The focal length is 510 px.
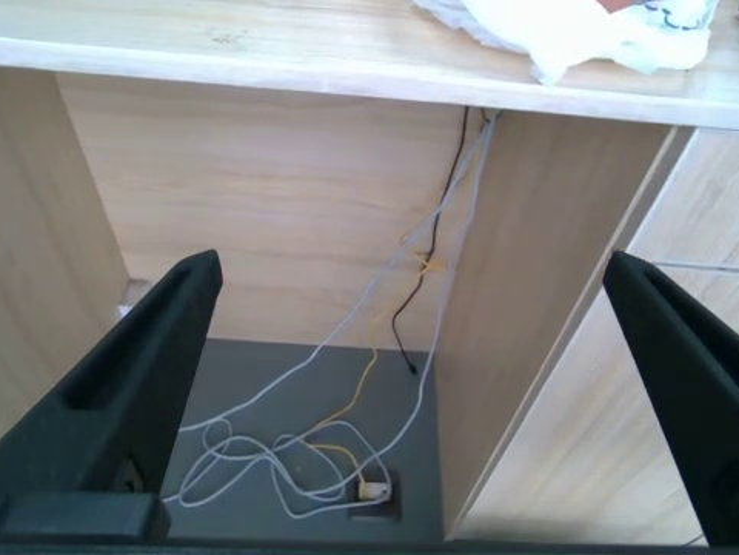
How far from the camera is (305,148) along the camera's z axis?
3.132 feet

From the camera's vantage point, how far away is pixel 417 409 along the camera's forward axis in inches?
49.46

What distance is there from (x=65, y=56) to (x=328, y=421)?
1.019 metres

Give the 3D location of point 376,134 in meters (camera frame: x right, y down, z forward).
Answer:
(0.014, -0.252, 0.926)

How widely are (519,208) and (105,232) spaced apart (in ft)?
2.741

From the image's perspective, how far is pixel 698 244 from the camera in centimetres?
43.0

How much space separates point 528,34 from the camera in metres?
0.325

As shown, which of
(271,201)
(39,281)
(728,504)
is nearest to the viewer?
(728,504)

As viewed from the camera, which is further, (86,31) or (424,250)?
(424,250)

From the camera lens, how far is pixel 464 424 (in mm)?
961

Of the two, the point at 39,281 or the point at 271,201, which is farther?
the point at 271,201

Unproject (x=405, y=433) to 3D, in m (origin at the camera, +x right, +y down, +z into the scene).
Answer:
(0.088, 0.371, 1.218)

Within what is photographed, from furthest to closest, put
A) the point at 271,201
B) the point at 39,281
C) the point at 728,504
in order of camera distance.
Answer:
the point at 271,201
the point at 39,281
the point at 728,504

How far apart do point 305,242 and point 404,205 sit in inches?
9.15

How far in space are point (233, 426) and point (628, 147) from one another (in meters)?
1.060

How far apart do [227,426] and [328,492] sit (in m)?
0.290

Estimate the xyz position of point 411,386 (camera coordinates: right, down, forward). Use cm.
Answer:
(10.9, 27.4, 129.8)

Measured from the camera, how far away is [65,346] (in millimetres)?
972

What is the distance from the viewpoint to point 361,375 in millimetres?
1316

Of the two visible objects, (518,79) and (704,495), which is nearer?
(704,495)

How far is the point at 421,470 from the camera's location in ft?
3.827

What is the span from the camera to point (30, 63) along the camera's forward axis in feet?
1.118

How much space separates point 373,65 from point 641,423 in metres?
0.558
